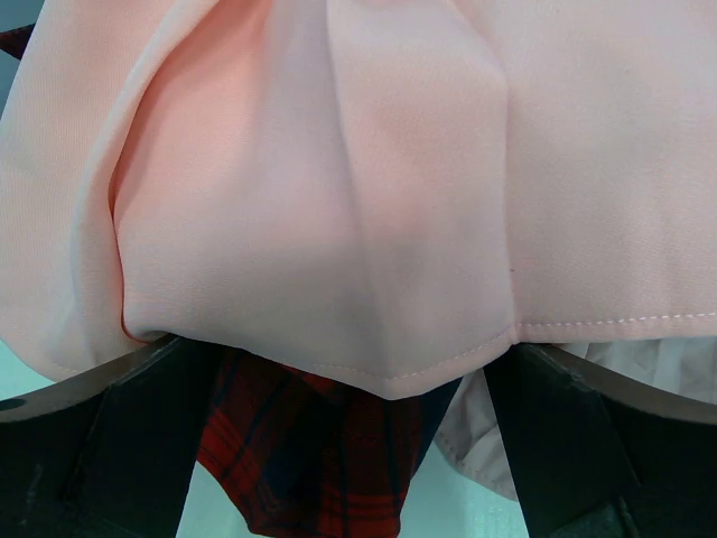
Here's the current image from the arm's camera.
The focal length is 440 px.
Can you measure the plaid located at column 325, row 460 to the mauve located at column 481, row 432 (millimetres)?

Roughly 76 mm in a straight line.

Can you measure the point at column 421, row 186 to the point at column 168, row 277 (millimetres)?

Roughly 67 mm in a straight line.

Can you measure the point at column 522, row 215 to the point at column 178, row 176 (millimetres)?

Roughly 90 mm in a straight line.

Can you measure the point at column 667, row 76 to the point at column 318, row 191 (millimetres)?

Roughly 85 mm in a straight line.

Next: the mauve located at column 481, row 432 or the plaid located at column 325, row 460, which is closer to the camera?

That would be the plaid.

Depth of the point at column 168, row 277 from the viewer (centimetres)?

About 11.0 cm.

